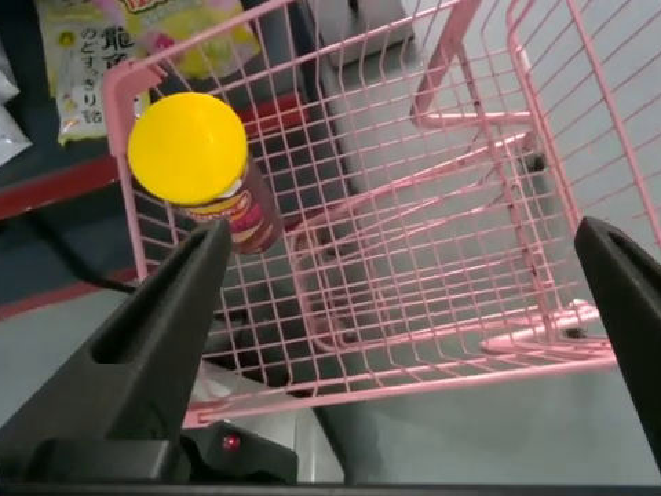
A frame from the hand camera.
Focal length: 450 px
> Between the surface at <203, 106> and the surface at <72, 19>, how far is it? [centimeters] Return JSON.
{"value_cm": 49.8}
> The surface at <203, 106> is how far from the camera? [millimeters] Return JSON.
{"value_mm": 281}
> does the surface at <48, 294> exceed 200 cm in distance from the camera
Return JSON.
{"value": false}
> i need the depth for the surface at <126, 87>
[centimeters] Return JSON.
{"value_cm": 40.6}
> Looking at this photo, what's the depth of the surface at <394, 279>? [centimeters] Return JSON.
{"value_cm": 101.2}
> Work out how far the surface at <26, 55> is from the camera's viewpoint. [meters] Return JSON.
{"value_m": 0.670}
